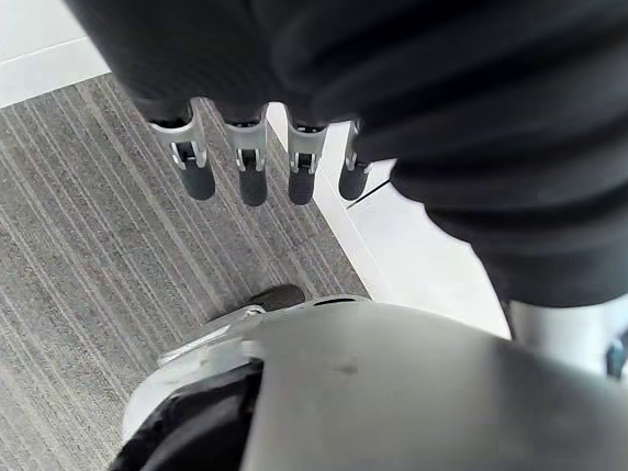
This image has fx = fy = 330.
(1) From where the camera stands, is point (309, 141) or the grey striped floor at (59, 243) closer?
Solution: Point (309, 141).
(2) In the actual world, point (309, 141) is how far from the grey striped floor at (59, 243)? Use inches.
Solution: 19.3 inches.
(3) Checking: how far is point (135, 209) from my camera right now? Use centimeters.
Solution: 53.2 centimeters.
